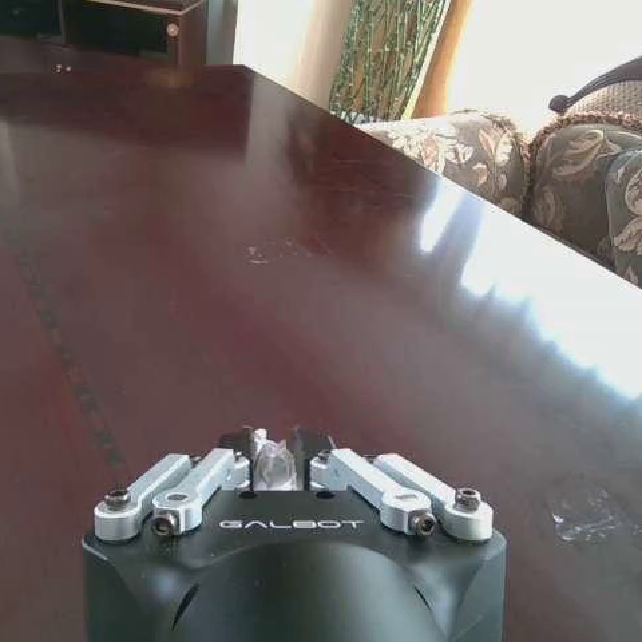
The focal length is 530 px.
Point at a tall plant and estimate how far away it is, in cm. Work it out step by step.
Pixel: (389, 39)
Edge pixels: (344, 46), (423, 68)
Size in the image = √((423 - 344)² + (68 - 46)²) = 82 px
Real size ≈ 29.0 cm
Distance = focal length × real size / size in the image = 530 × 29.0 / 82 = 187.4 cm
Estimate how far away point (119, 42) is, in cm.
209.1
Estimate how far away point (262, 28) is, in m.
2.378
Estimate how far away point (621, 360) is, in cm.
29.9
